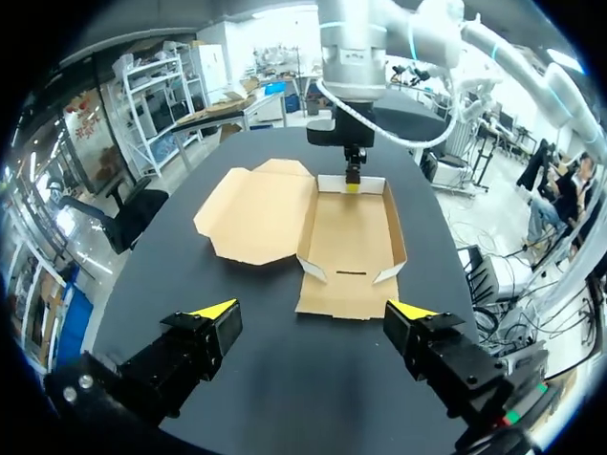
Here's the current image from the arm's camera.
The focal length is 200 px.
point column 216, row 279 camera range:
11.8 inches
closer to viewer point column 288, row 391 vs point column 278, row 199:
point column 288, row 391
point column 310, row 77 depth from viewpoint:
125.1 inches
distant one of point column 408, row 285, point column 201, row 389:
point column 408, row 285
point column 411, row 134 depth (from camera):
41.0 inches
